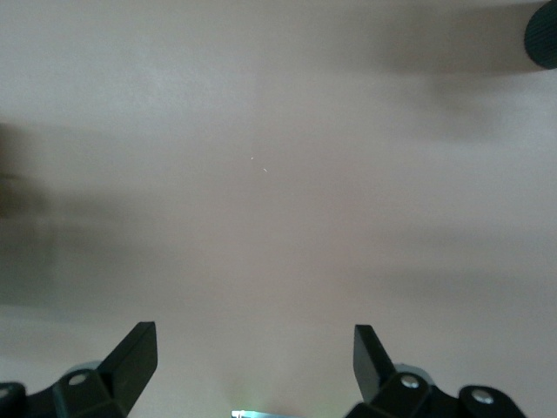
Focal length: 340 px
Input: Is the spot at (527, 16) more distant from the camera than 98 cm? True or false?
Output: False.
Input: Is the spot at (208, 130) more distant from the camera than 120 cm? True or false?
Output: False.
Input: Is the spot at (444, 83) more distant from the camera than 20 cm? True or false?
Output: True.
